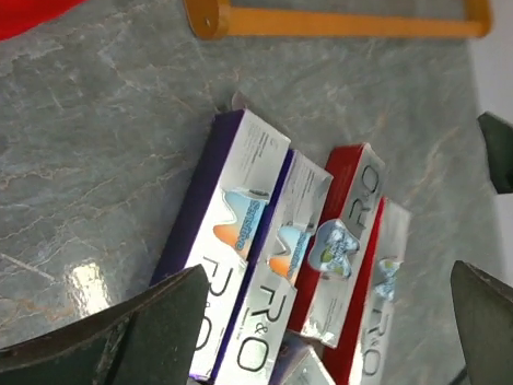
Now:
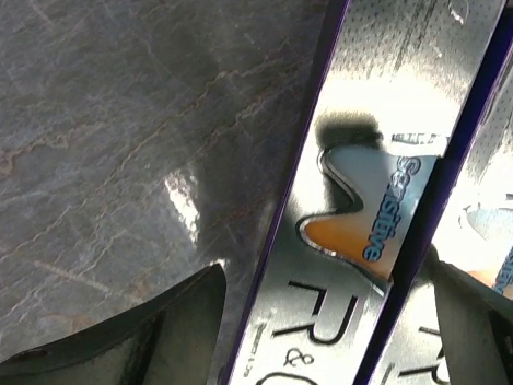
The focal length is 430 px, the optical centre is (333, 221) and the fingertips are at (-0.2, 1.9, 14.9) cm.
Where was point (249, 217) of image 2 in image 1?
[157, 236]
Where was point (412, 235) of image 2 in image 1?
[257, 238]
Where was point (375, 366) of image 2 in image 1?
[240, 310]
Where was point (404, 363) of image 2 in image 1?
[253, 307]
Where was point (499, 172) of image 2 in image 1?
[289, 213]
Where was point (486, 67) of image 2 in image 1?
[283, 169]
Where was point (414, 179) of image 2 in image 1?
[256, 211]
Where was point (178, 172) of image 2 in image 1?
[120, 204]
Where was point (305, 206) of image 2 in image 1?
[213, 218]
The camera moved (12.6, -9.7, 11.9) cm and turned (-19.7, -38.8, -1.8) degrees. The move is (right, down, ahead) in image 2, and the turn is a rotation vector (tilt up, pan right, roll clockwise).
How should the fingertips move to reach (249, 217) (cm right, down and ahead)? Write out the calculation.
In image 1: (157, 236)
Lens distortion: small
Without the rotation = (157, 236) rotated by (19.7, 38.8, 1.8) degrees = (465, 79)
Disparity in x = 465 - 249 = 216 px
Pixels from centre = 465 - 333 = 132 px
Depth = (focal length * move right - pixels from centre * move ahead) / disparity = (430 * 12.6 - 132 * 11.9) / 216 = (5418 - 1570.8) / 216 = 3847.2 / 216 = 17.8 cm
Right of the camera = (x - centre x) * depth / focal length = (249 - 333) * 17.8 / 430 = -3.5 cm
Down from the camera = (y - centre y) * depth / focal length = (217 - 221) * 17.8 / 430 = -0.2 cm
Offset = (right, down, depth) - fingertips = (-3.5, -0.2, 17.8) - (-0.2, 1.9, 14.9) = (-3.3, -2.1, 2.9) cm
Between the fingers? no
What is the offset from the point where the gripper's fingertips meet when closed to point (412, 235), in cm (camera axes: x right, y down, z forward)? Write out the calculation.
In image 1: (257, 238)
Lens distortion: small
Without the rotation = (257, 238) rotated by (19.7, 38.8, 1.8) degrees = (579, 74)
Disparity in x = 579 - 412 = 167 px
Pixels from centre = 579 - 333 = 246 px
Depth = (focal length * move right - pixels from centre * move ahead) / disparity = (430 * 12.6 - 246 * 11.9) / 167 = (5418 - 2927.4) / 167 = 2490.6 / 167 = 14.9 cm
Right of the camera = (x - centre x) * depth / focal length = (412 - 333) * 14.9 / 430 = 2.7 cm
Down from the camera = (y - centre y) * depth / focal length = (235 - 221) * 14.9 / 430 = 0.5 cm
Offset = (right, down, depth) - fingertips = (2.7, 0.5, 14.9) - (-0.2, 1.9, 14.9) = (2.9, -1.4, 0.0) cm
Between the fingers? maybe
